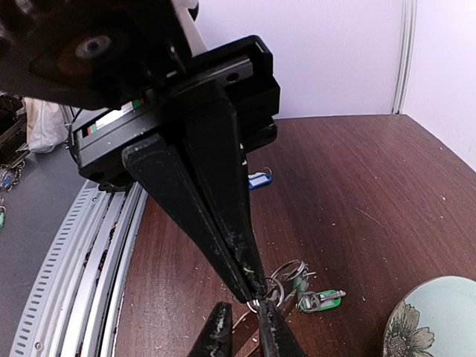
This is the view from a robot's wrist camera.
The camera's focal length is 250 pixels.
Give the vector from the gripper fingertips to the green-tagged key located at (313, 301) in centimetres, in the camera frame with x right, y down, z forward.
(7.8, 8.2, 15.5)
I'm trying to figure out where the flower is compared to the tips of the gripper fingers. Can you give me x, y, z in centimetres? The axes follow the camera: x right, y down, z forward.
(16.6, 11.5, 9.2)
